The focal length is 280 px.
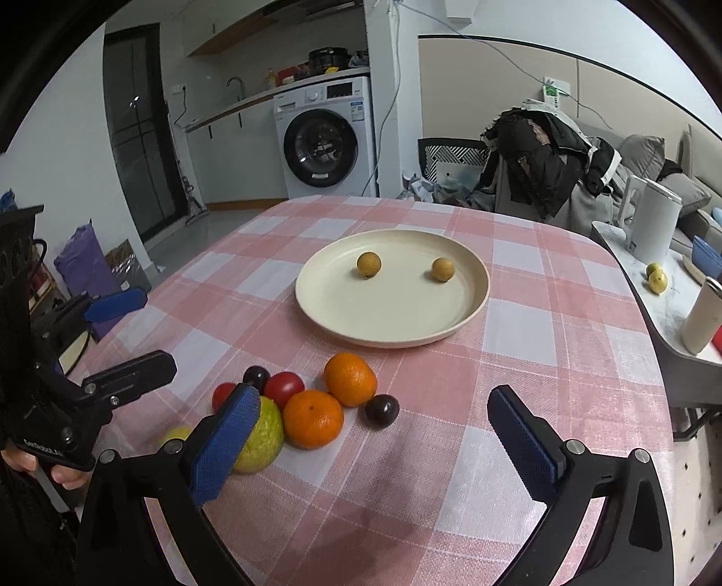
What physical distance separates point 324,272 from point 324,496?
23.8cm

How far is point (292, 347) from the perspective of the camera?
0.803 ft

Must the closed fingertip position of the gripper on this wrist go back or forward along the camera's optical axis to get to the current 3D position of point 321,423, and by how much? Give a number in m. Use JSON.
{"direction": "forward", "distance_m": 0.029}

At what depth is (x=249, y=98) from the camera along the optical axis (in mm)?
1297

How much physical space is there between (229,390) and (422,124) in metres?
1.910

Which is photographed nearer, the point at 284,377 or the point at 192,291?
the point at 284,377

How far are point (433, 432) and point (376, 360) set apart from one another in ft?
0.259

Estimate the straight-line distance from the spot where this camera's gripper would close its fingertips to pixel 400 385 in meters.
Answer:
0.082

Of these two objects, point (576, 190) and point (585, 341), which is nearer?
point (585, 341)

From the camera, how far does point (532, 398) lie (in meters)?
0.182

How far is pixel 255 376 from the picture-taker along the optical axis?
7.59 inches

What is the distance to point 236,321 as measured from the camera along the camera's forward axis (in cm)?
27.9

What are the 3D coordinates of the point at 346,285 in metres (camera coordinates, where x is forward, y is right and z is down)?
(0.303, -0.030, -0.029)

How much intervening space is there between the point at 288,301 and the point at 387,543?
252mm

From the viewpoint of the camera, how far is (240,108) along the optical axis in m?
1.367

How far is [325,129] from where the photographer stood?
1.308m

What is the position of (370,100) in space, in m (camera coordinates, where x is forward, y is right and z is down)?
(1.107, -0.019, -1.074)

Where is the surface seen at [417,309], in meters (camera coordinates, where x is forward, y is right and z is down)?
(0.265, 0.042, -0.002)

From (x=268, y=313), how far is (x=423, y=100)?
1838mm

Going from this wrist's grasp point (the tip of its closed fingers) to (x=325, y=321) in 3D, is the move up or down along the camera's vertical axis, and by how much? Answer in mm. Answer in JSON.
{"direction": "up", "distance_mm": 28}

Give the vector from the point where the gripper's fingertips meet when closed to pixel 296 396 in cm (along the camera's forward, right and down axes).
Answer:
(4.3, -5.2, 1.9)

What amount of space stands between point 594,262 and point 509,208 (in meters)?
0.786

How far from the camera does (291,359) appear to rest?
0.767ft

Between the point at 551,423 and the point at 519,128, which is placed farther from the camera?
the point at 519,128

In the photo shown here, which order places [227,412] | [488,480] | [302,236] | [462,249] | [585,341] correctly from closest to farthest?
1. [227,412]
2. [488,480]
3. [585,341]
4. [462,249]
5. [302,236]

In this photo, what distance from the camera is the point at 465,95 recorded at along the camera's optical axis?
128.1cm

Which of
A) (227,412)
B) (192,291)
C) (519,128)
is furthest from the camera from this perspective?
(519,128)
